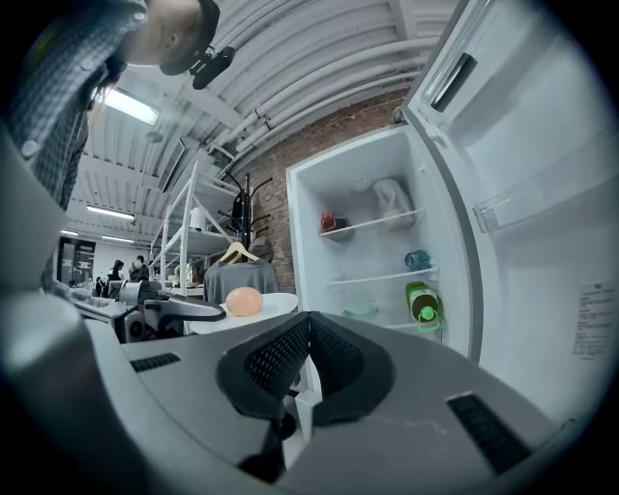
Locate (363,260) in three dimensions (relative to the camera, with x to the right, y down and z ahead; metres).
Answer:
(0.286, 0.091, 0.770)

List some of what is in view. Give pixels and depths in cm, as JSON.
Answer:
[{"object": "egg", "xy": [244, 302], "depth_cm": 18.0}]

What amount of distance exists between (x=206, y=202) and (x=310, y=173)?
4.129ft

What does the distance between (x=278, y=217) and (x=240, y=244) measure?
60.6 centimetres

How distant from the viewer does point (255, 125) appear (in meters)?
1.20

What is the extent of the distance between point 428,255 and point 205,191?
5.201ft

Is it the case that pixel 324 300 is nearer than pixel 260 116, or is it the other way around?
pixel 324 300

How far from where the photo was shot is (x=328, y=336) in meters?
0.08

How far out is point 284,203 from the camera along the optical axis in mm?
1277

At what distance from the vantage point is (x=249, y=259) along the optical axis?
73.3 centimetres

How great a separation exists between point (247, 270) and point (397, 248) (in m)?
0.77

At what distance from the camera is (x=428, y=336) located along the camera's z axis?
34.5 centimetres

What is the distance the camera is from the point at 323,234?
0.60 meters

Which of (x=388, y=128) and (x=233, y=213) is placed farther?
(x=233, y=213)

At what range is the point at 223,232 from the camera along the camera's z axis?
108.3 centimetres

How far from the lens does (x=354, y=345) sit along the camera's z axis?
0.206ft

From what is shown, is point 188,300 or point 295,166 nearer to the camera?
point 188,300

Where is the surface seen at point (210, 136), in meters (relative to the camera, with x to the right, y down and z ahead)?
(-1.320, -1.413, 1.455)
